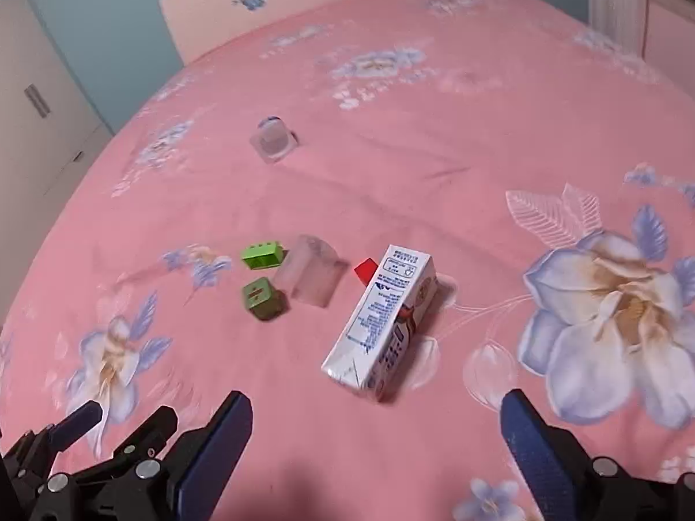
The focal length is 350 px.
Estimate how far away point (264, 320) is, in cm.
35.2
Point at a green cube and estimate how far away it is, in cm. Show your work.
Pixel: (264, 302)
Opposite edges: (246, 308), (279, 291)
Span in the image = sqrt((279 - 246)**2 + (308 - 291)**2) = 37 px
True span ~ 3.8 cm
Distance from the camera = focal length * true span / span in the image = 350 * 3.8 / 37 = 35.9 cm
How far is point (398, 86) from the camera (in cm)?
56.7
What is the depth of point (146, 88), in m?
1.614
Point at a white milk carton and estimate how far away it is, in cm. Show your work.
Pixel: (367, 354)
Opposite edges: (348, 387), (419, 251)
Span in the image = sqrt((419 - 348)**2 + (387 - 251)**2) = 153 px
True span ~ 11.9 cm
Distance from the camera = focal length * true span / span in the image = 350 * 11.9 / 153 = 27.2 cm
